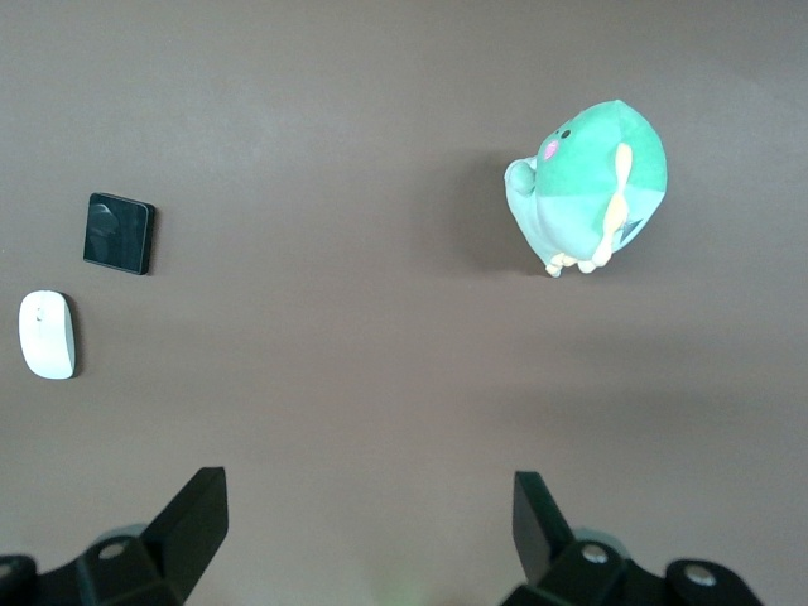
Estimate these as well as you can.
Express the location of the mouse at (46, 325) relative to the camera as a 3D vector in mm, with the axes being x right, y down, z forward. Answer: -441, 25, 591
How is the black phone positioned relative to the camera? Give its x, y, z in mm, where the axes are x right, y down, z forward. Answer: -340, -99, 573
